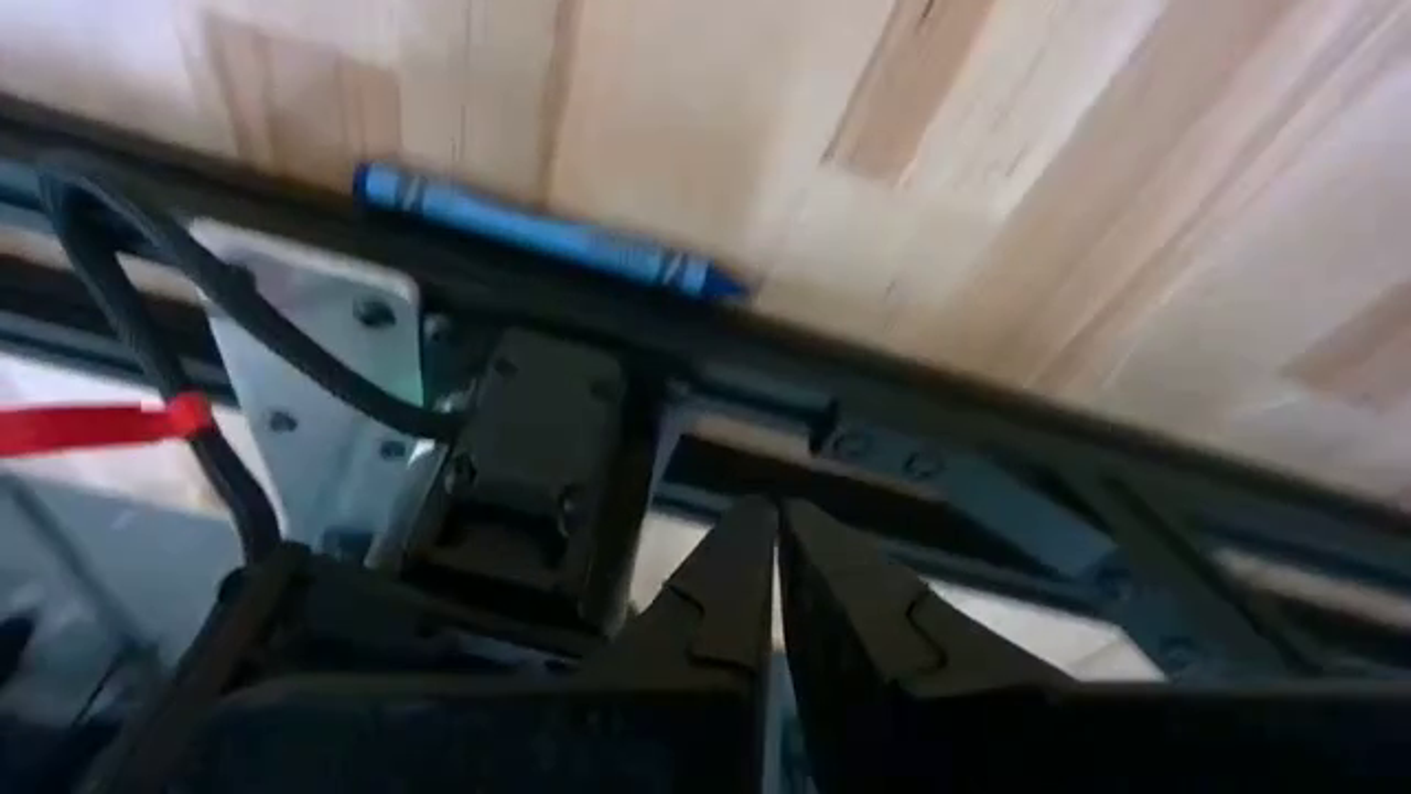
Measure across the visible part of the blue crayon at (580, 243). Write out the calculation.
True size ≈ 9.1 cm
Edges: (356, 178), (746, 292)
Size in the image = √((746 − 356)² + (292 − 178)²) = 406 px
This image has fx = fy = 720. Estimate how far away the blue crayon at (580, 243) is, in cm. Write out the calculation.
Distance from the camera = focal length × true size / size in the image = 720 × 9.1 / 406 = 16.1 cm
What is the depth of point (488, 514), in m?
0.136
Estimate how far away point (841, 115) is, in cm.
14.2
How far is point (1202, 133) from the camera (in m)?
0.137
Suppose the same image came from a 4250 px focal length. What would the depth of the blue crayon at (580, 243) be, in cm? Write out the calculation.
Distance from the camera = focal length × true size / size in the image = 4250 × 9.1 / 406 = 95.3 cm
